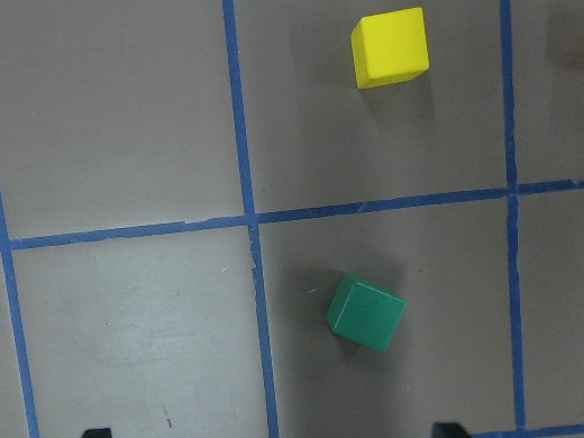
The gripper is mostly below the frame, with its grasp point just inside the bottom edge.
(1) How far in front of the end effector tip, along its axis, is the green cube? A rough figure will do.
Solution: About 287 mm
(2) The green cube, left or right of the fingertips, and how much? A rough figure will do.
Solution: 104 mm to the right
